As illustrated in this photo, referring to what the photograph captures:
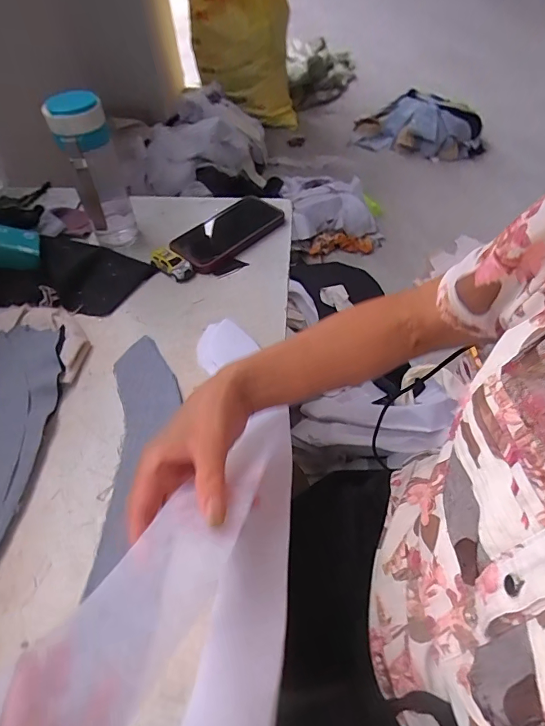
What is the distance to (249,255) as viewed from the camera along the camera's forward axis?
601 millimetres

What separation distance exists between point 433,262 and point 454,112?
69.2cm

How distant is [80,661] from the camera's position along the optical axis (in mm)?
217

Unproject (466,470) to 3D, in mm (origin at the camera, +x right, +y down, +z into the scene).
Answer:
(119, 66, 264)

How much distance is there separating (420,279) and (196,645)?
106.1 centimetres

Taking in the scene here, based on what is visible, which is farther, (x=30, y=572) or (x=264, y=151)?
(x=264, y=151)

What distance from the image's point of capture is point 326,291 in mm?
1032

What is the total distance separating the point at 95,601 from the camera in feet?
0.780

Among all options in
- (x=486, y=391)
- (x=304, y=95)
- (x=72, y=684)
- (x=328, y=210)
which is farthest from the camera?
(x=304, y=95)

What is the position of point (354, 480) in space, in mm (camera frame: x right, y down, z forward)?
(95, 136, 501)

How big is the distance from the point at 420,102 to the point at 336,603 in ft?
5.457

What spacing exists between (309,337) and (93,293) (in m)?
0.328

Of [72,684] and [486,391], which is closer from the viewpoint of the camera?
[72,684]

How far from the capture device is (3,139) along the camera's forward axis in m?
0.595

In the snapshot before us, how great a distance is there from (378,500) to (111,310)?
38.6 cm

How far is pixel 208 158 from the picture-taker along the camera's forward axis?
1294mm

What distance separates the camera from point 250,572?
34.3 cm

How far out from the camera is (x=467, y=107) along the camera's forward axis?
4.918ft

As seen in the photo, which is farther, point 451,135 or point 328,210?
point 451,135

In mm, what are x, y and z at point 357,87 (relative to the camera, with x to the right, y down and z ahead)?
(390, -1269, 1990)

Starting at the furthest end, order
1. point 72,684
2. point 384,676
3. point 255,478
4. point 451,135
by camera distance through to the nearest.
point 451,135, point 384,676, point 255,478, point 72,684

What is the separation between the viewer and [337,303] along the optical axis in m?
0.994

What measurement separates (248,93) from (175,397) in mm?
1635
